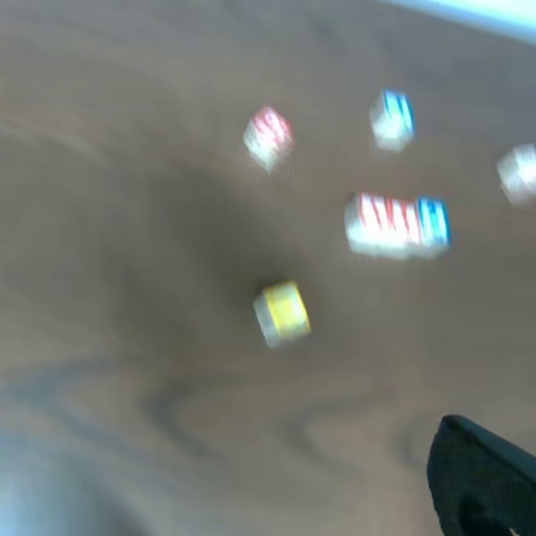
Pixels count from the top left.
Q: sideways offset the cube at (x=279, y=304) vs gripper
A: 6.0 cm to the right
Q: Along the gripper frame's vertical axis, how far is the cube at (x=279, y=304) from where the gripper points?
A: 12.5 cm down
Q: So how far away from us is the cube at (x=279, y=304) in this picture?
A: 38.9 cm
